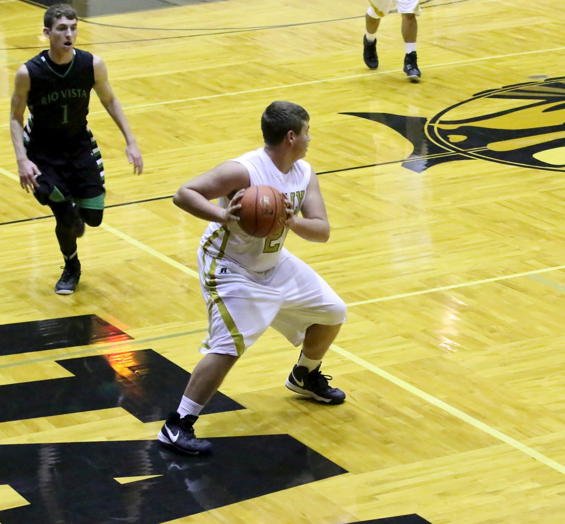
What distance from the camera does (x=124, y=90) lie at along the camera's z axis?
20.9 metres

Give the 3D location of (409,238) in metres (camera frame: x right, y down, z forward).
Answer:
(0.82, -0.15, 13.87)

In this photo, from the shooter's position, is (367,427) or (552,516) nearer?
(552,516)

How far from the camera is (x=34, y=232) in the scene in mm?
14320

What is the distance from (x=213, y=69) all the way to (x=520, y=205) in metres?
8.01

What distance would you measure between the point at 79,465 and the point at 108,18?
1935 cm

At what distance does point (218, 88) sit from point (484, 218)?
6933 mm

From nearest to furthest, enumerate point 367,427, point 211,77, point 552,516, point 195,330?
point 552,516, point 367,427, point 195,330, point 211,77

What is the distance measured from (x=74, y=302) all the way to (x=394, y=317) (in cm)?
188

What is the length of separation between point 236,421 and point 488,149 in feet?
26.8

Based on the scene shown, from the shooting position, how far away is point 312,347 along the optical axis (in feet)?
31.3

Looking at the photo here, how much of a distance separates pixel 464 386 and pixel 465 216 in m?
4.54

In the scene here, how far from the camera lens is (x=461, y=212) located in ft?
48.2

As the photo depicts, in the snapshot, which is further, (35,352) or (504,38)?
(504,38)

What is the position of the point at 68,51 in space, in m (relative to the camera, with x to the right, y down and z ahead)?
(-1.17, -1.15, 11.77)

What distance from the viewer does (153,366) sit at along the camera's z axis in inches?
417

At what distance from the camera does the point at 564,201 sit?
1498 centimetres

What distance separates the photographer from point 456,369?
1045cm

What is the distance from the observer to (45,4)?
2891 centimetres

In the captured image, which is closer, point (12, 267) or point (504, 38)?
point (12, 267)

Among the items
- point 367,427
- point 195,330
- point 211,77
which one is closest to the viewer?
point 367,427

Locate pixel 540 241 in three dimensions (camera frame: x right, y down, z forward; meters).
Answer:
(1.64, -0.13, 13.66)

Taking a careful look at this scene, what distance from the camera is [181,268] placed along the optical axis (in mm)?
13156
